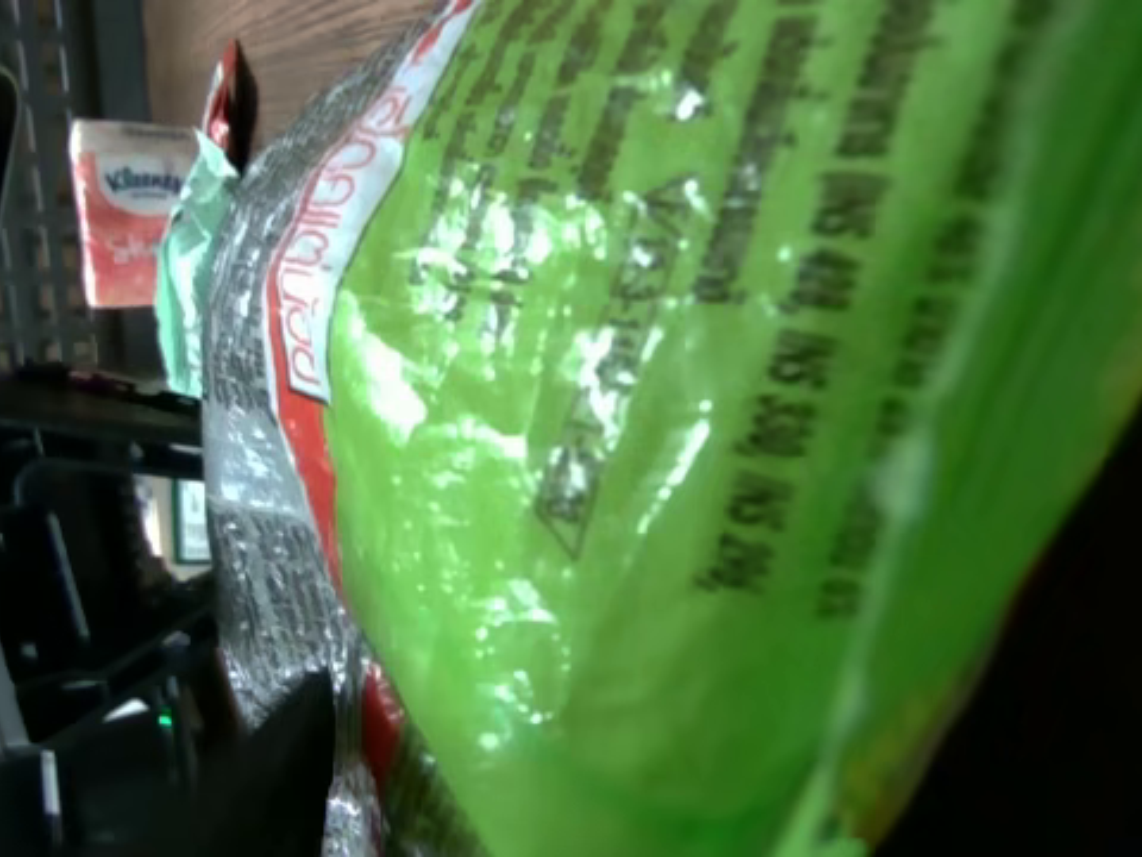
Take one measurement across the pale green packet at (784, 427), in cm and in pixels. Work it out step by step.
Physical span ~ 7.3 cm
Endpoints: (279, 427), (1121, 427)
Span in the image = 1121 - 279 = 842 px
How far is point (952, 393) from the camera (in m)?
0.048
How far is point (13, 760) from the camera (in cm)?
13.2
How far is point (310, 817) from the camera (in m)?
0.076
